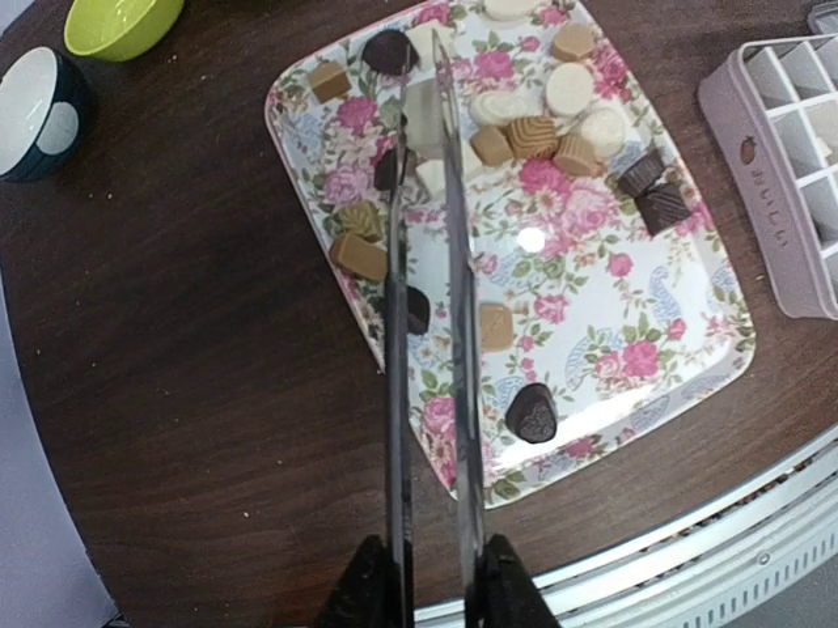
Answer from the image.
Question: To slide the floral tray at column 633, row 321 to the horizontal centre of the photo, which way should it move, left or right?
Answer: left

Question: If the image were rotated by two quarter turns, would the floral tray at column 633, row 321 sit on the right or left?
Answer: left

